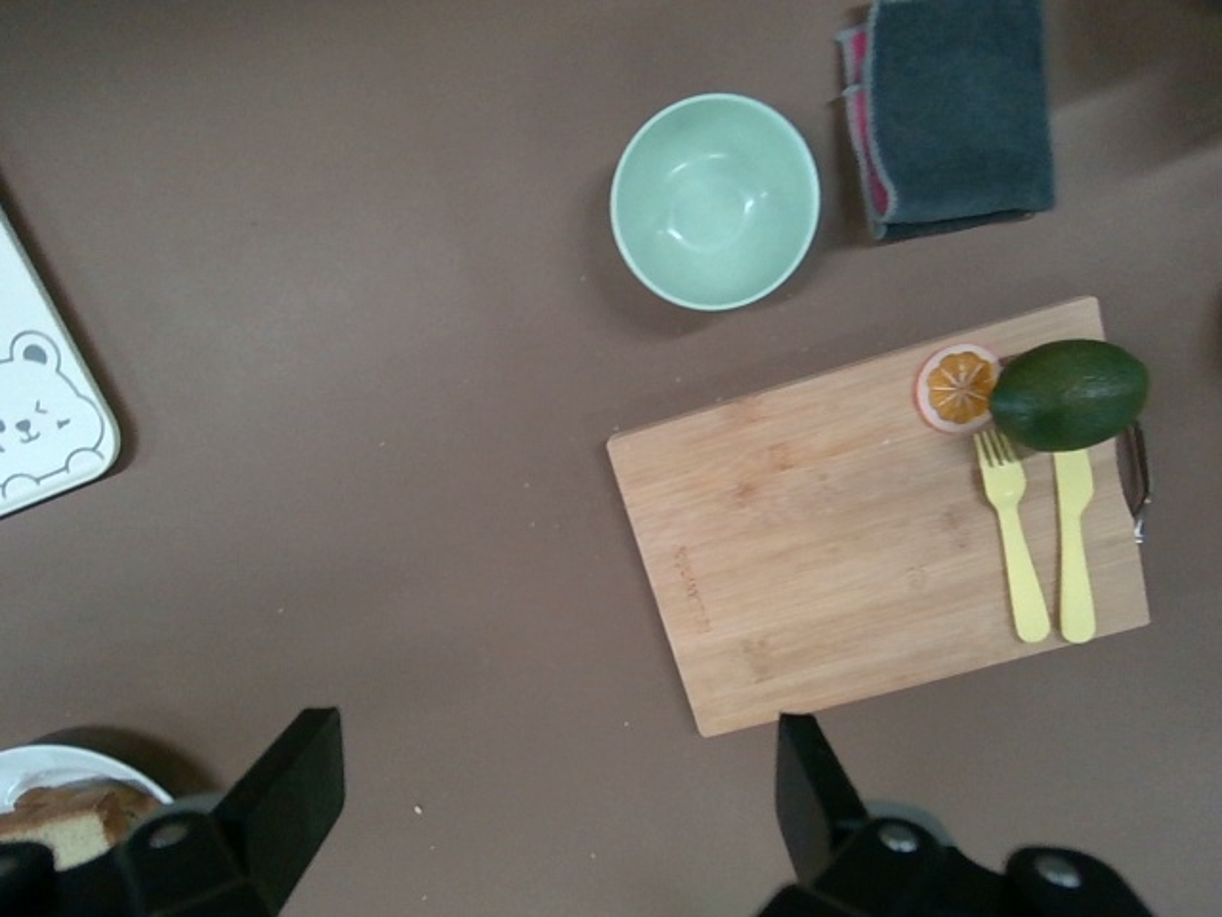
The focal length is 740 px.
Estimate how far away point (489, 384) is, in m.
0.513
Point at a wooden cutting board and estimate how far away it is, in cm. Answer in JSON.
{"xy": [816, 530], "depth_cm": 51.0}
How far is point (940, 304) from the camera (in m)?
0.486
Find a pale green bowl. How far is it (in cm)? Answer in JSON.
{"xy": [715, 190], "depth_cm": 46.4}
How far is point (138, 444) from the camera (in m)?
0.535
